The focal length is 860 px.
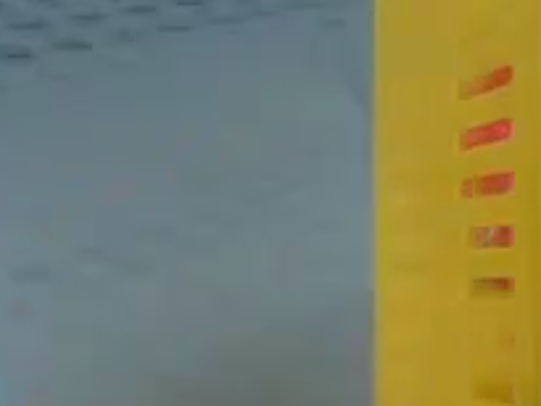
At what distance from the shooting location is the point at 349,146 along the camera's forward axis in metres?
0.490

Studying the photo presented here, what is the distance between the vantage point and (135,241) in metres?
0.411

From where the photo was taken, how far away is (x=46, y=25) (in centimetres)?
44.6

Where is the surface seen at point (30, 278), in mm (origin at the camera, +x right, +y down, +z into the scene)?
(-96, 33, 385)

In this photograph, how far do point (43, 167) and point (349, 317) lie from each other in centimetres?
15.6

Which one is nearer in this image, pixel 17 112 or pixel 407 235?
pixel 407 235

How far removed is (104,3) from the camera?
466mm

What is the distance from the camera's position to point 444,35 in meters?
0.134

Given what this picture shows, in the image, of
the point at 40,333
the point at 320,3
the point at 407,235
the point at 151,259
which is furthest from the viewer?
the point at 320,3

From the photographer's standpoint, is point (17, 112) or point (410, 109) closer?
point (410, 109)

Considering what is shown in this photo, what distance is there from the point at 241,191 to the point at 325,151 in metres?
0.061

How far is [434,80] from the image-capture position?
0.448 feet

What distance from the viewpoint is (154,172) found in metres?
0.432

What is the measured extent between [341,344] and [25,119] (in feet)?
0.573

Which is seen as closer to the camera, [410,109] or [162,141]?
[410,109]

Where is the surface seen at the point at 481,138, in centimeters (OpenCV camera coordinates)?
(3.0, -1.0, 12.2)

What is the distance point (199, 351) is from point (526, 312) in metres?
0.304

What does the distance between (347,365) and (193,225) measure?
99 millimetres

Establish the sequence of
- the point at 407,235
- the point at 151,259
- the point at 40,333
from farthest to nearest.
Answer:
the point at 151,259 > the point at 40,333 > the point at 407,235

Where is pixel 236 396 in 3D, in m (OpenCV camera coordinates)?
(-0.015, 0.088, 0.394)

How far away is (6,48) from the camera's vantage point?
432 millimetres

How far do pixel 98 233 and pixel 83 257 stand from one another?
0.046ft

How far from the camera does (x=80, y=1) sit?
18.12 inches
